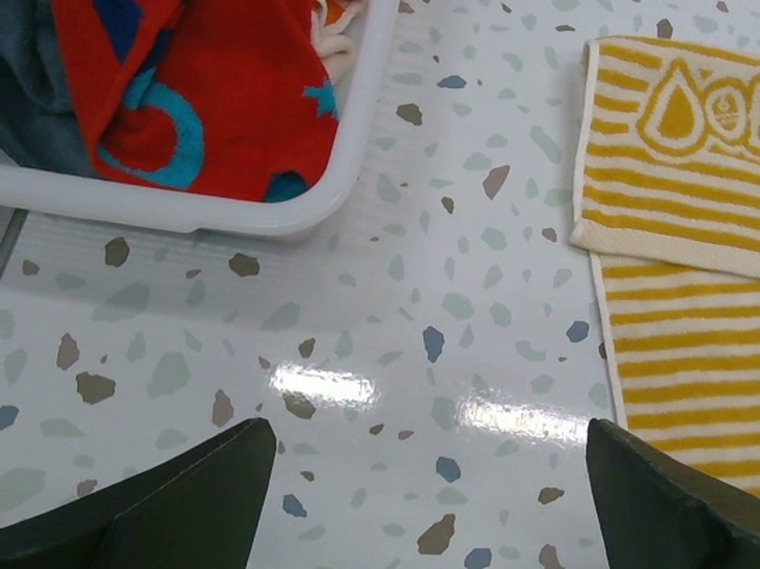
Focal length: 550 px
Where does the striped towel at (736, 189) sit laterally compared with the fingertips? Right: 19.4 centimeters.
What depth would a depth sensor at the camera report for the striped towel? Approx. 35.8 centimeters.
